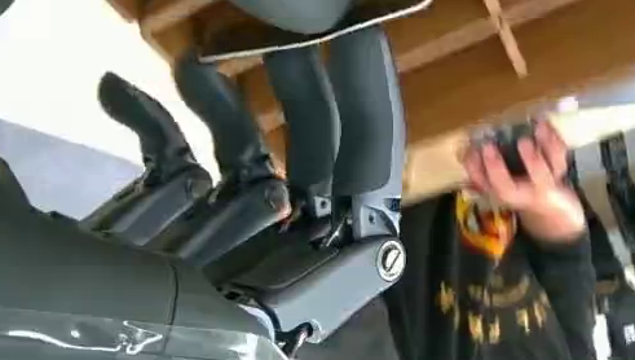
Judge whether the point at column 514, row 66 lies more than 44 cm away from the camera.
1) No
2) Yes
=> 1)
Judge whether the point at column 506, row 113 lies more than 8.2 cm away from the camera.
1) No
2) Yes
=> 2)
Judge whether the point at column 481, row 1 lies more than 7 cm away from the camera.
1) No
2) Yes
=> 2)
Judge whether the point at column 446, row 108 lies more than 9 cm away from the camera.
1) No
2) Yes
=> 2)
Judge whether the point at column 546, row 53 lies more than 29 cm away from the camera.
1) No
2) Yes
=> 1)
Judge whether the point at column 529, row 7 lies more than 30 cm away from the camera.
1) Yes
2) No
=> 2)
